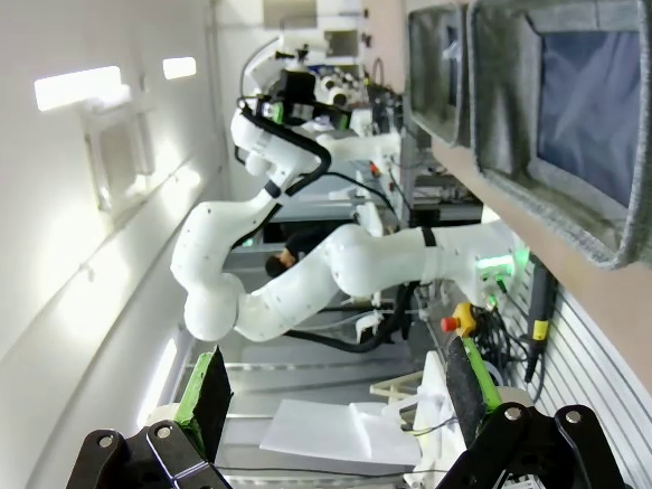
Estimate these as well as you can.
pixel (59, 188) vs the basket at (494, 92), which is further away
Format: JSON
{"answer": "pixel (59, 188)"}

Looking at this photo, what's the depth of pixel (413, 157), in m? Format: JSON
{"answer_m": 1.770}

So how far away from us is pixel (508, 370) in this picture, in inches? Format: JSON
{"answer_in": 33.4}

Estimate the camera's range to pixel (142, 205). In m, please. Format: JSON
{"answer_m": 3.076}

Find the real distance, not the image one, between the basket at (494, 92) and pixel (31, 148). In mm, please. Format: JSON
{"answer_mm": 2190}

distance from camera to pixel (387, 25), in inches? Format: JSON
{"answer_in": 70.6}

